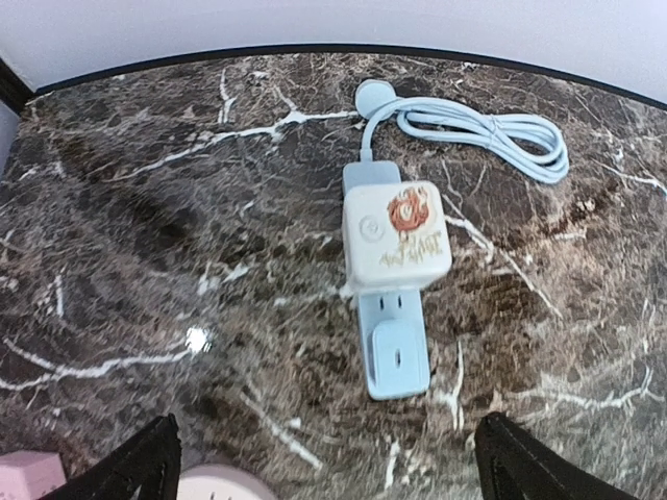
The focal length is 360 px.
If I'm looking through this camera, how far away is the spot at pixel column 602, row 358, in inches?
around 10.2 inches
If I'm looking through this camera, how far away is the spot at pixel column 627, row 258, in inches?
around 11.2 inches
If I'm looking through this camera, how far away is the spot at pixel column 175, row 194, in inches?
around 11.4 inches
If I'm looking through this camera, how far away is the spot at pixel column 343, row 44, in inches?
around 13.8 inches
